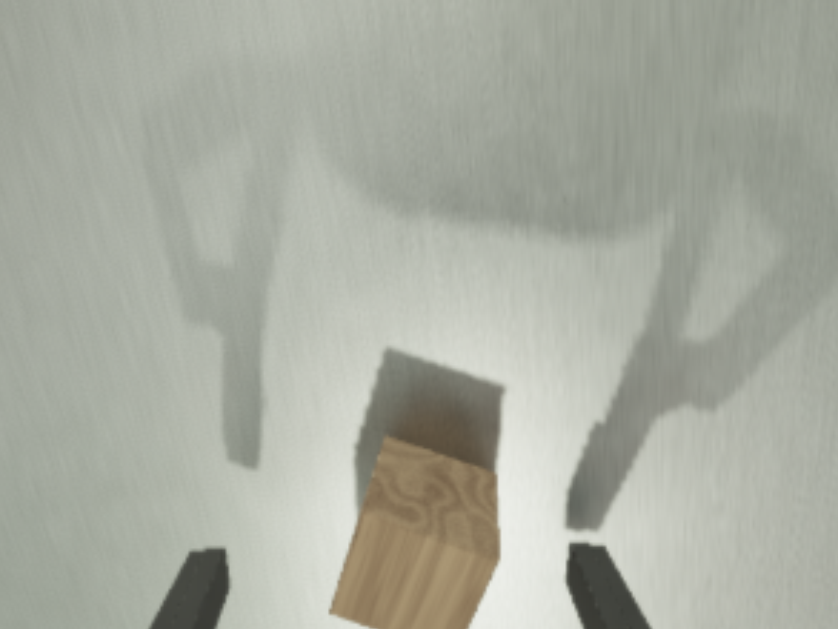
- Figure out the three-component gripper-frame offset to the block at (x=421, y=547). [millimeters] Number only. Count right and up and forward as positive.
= (6, 22, -18)
